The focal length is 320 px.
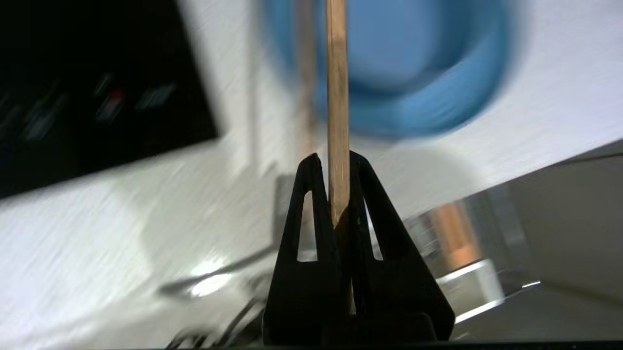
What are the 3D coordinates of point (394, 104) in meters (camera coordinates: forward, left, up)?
(0.257, -0.068, 0.060)

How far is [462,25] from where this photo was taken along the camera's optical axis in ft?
0.856

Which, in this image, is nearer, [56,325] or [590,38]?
[56,325]

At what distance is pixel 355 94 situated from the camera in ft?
0.839

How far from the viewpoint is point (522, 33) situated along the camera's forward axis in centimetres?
30.4

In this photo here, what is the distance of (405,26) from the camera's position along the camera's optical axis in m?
0.271

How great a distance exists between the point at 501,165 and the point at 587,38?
0.545ft

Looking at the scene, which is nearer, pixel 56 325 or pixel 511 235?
pixel 56 325

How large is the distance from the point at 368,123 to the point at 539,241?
55.9 cm

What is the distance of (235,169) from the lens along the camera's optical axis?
0.836ft

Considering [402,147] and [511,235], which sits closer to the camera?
[402,147]

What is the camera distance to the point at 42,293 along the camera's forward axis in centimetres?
22.6

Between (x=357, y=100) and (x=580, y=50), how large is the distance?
243mm

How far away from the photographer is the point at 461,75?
0.258 m

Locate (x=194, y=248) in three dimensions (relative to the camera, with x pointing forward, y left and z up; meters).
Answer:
(0.241, 0.089, -0.054)

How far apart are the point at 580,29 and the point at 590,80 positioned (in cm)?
5.4

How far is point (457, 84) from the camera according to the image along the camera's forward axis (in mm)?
257

